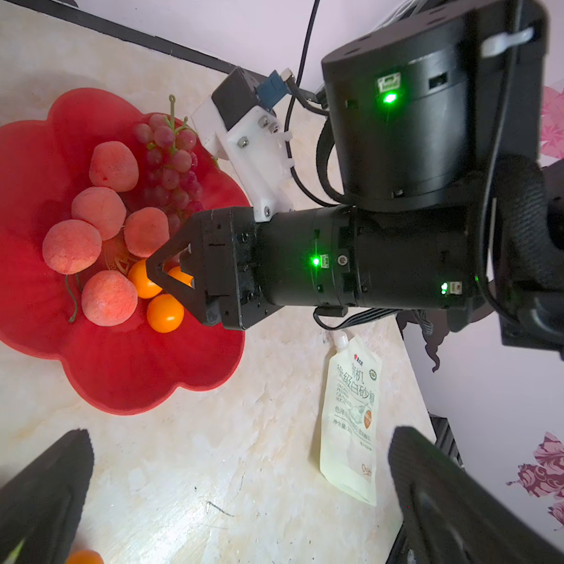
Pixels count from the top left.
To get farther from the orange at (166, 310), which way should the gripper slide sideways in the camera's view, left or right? Right
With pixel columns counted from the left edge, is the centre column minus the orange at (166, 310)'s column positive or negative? Positive
